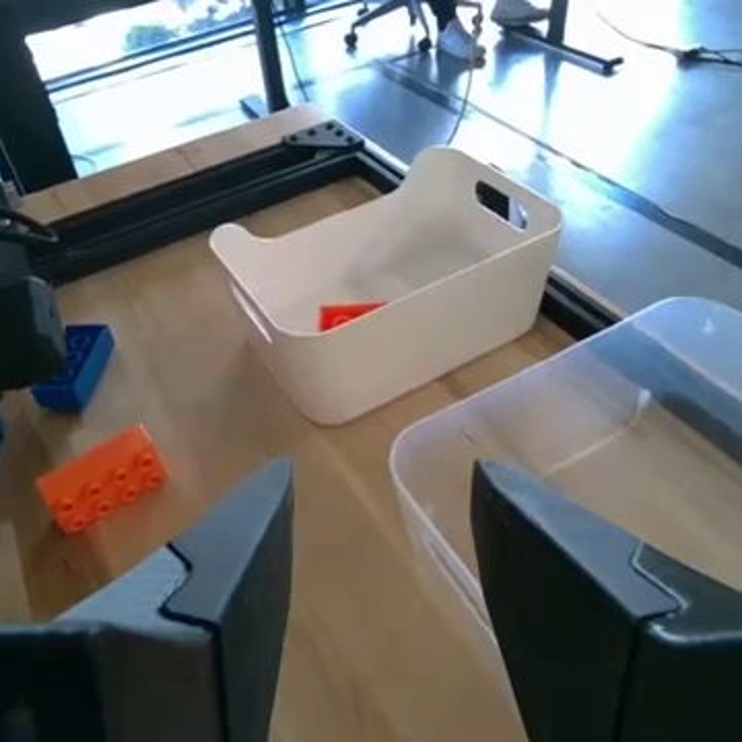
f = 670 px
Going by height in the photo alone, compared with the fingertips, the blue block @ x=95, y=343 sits higher.
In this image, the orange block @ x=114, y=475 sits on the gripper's left.
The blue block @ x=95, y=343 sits 39.3 cm from the gripper's fingertips.
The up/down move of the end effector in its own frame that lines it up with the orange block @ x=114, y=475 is 12.8 cm down.
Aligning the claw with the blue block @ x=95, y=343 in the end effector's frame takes 17.1 cm left and 8.7 cm down.
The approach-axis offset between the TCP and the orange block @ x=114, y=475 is 23.2 cm.
